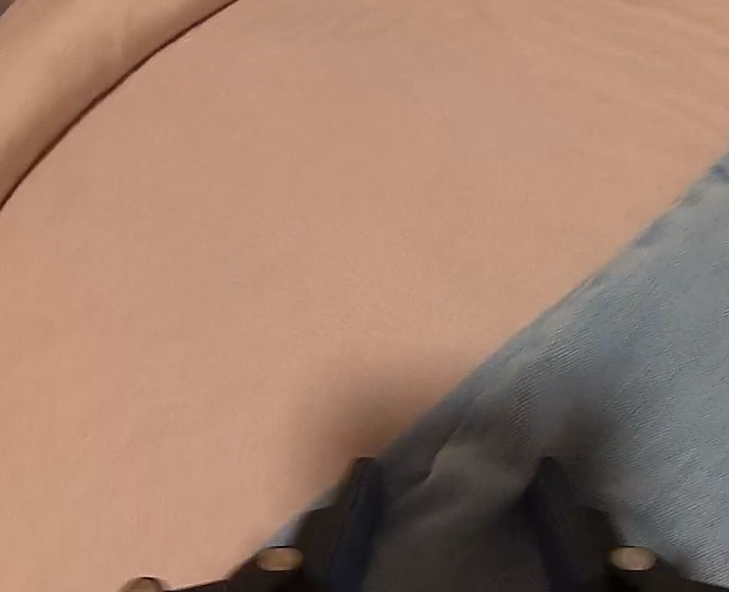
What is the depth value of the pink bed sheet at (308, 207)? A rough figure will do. 0.17 meters.
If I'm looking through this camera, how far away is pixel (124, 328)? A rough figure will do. 0.17 meters.
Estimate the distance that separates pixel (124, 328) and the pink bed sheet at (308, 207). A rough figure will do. 0.09 meters.
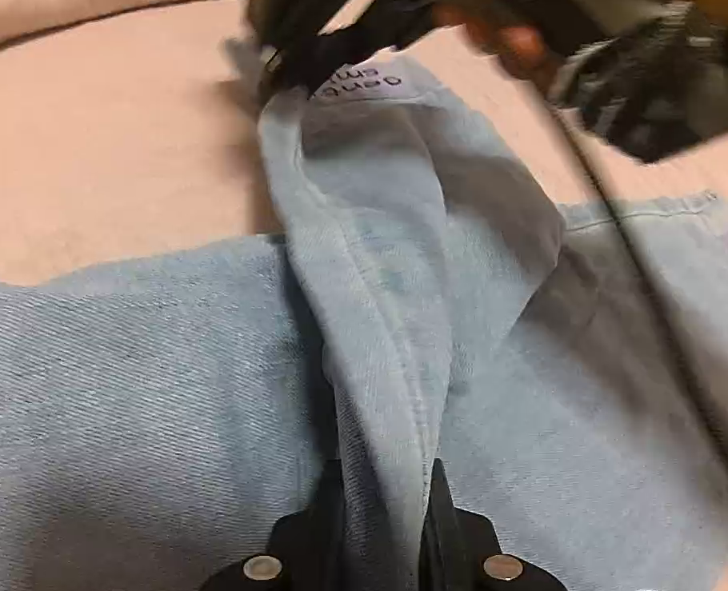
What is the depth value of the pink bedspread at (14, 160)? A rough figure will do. 0.21 meters.
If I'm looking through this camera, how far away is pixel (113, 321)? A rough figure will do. 0.14 meters.
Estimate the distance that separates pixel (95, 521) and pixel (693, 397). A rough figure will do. 0.23 meters.
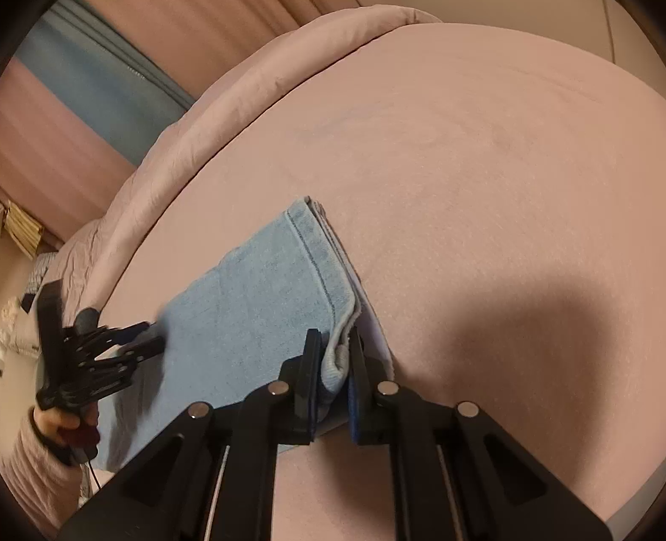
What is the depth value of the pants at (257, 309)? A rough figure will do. 0.17 meters.
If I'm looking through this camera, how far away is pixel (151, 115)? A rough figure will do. 0.84 meters.
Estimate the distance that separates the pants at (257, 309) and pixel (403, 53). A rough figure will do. 0.43 meters.
